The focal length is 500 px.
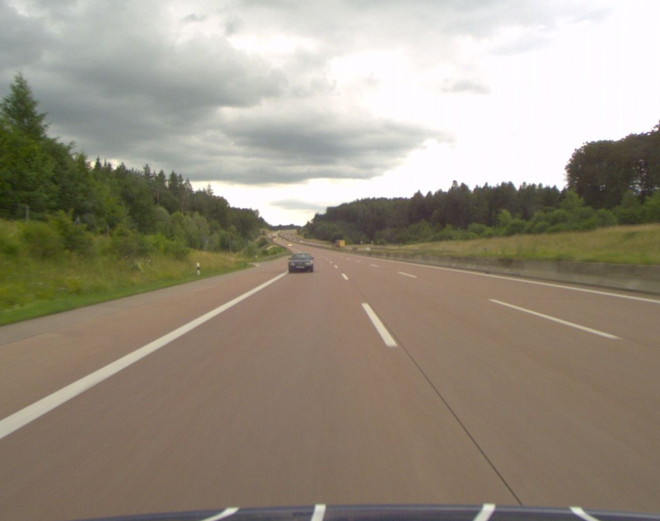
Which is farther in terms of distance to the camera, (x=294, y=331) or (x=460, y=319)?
(x=460, y=319)

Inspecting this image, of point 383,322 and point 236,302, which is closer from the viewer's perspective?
point 383,322

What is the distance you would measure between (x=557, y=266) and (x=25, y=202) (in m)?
32.9

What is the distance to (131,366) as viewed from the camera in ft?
24.3

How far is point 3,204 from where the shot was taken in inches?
1279

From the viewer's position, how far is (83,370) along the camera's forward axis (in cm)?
725

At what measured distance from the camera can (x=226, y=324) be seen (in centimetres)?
1146

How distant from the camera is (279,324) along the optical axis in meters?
11.2

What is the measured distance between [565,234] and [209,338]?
77021 mm

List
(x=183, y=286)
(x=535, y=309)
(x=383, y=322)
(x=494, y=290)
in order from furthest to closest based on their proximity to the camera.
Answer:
(x=183, y=286) → (x=494, y=290) → (x=535, y=309) → (x=383, y=322)

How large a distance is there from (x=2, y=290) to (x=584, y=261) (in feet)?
66.4

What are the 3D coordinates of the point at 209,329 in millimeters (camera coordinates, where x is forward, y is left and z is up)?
(10693, 2603, -1486)

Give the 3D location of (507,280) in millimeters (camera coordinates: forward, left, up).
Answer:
(22634, -7965, -890)

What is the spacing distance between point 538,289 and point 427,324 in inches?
351

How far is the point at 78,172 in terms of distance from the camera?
37.1 m

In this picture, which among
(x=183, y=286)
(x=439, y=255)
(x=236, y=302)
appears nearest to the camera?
(x=236, y=302)

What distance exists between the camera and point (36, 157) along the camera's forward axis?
115 ft

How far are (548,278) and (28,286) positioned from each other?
1995cm

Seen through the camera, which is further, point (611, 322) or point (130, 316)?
point (130, 316)

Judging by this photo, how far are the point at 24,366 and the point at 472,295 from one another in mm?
12937

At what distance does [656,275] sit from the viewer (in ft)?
47.0

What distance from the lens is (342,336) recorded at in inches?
371

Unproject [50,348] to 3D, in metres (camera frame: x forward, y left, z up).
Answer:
(8.99, 5.08, -1.61)
